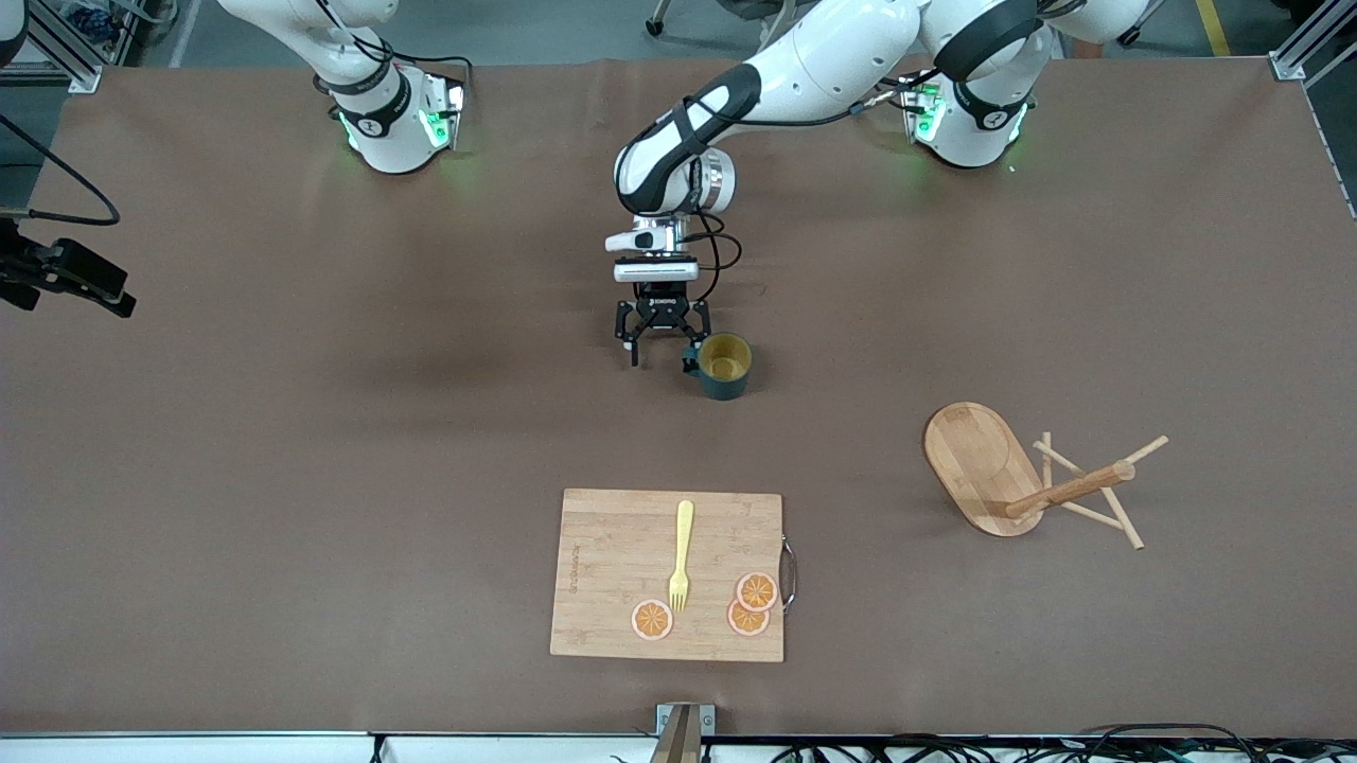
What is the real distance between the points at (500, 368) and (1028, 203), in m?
0.969
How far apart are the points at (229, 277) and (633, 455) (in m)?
0.784
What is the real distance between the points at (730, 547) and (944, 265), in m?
0.611
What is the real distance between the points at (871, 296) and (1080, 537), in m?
0.488
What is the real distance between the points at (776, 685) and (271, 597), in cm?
74.5
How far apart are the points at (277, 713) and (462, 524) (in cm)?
34.8
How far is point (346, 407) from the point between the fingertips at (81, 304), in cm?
48.1
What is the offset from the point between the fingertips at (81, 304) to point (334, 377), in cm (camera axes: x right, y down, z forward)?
0.3, 6.7, 48.4
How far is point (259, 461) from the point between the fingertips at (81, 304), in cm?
48.9
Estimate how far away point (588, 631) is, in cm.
99.0
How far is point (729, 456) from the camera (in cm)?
109.6
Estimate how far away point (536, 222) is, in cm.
124.8
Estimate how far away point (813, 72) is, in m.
0.761
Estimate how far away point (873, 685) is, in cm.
97.2
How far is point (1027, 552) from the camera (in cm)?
103.9
